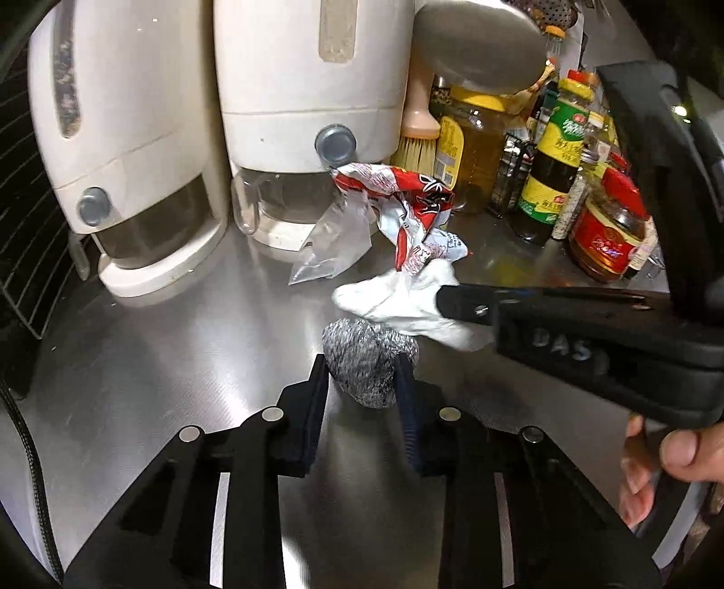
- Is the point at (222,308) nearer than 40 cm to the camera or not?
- yes
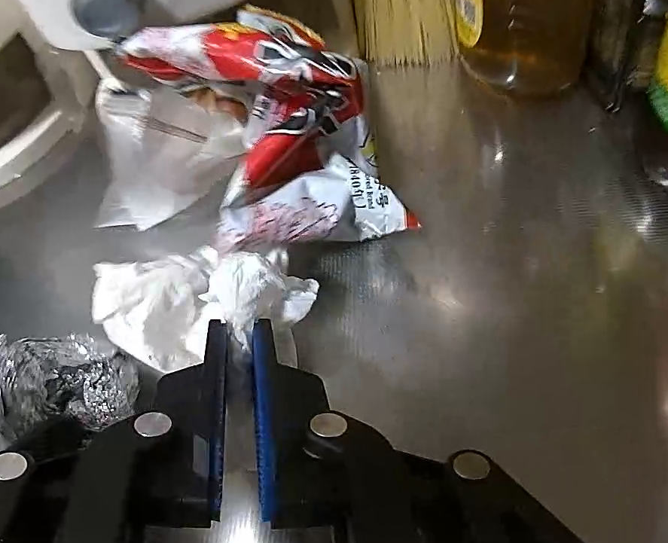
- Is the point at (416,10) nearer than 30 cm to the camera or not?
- yes
